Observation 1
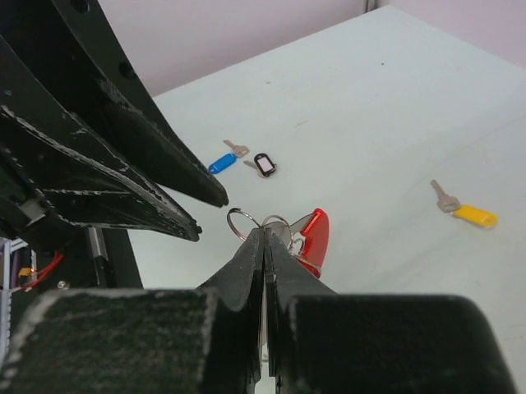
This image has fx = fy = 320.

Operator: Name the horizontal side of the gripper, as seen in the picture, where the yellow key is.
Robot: right
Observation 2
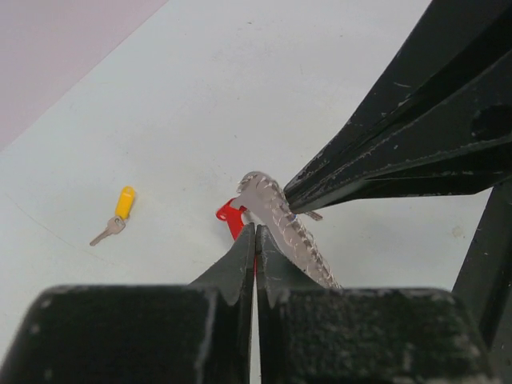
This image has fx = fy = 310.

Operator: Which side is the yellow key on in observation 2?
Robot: left
